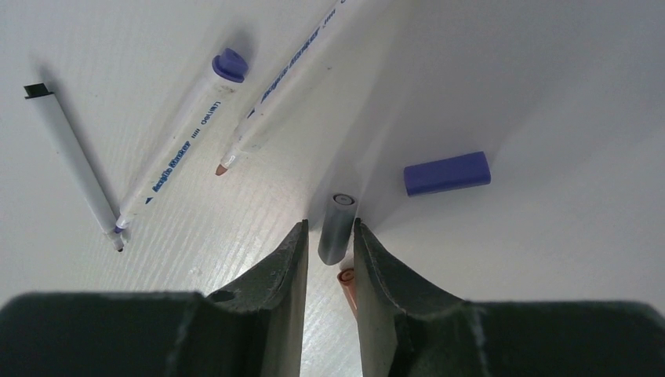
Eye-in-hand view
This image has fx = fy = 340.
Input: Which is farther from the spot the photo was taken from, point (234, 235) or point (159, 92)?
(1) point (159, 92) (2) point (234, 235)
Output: 2
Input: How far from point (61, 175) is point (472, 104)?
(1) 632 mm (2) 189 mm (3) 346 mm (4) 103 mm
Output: 2
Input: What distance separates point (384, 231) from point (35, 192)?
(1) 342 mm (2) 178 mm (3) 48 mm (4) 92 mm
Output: 2
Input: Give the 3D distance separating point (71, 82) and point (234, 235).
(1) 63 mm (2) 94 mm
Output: 2
